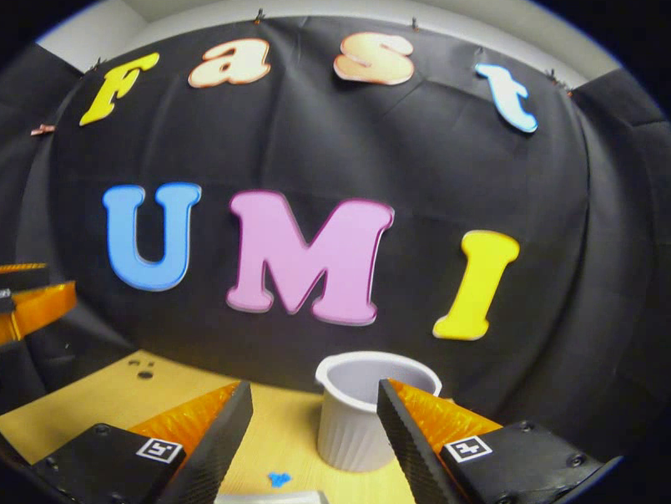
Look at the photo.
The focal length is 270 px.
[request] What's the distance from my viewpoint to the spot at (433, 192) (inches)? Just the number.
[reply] 19.9
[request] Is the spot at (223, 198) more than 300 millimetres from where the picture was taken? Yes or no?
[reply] Yes
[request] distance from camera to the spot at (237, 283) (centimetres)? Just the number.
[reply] 57.3
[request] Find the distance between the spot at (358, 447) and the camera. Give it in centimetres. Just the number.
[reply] 32.6
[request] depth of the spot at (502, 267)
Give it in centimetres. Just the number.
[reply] 52.6
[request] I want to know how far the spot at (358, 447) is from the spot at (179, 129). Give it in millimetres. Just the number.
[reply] 814
